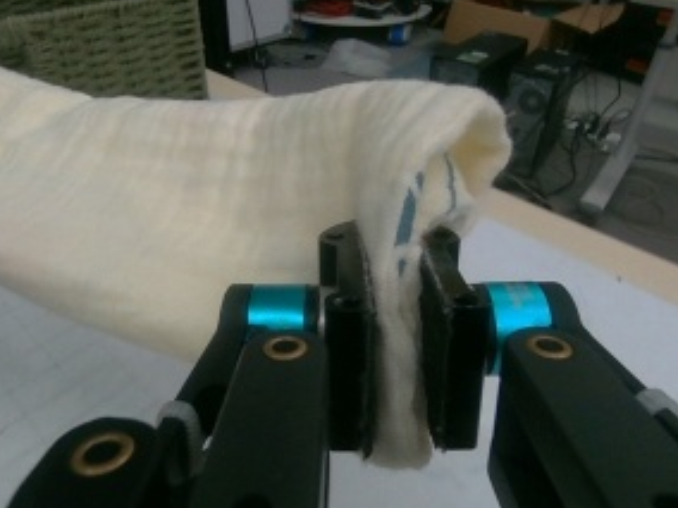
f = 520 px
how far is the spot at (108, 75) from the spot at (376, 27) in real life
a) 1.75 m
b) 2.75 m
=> b
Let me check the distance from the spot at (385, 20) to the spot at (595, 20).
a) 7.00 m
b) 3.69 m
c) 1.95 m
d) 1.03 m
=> d
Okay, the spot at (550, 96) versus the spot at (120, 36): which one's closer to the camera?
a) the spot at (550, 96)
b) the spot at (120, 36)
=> b
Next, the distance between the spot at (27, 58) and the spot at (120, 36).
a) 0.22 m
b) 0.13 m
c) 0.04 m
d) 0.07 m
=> d
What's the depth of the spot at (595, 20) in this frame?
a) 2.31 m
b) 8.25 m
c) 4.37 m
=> a
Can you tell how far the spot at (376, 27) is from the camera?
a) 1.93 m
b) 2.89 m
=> b
